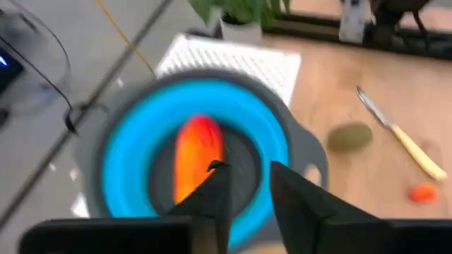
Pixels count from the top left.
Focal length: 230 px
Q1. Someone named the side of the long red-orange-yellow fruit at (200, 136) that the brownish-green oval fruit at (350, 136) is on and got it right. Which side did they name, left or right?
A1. right

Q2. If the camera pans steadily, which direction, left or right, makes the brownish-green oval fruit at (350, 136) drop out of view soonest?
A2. left

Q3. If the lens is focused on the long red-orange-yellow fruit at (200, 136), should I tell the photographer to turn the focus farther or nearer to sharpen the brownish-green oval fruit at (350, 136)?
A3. farther

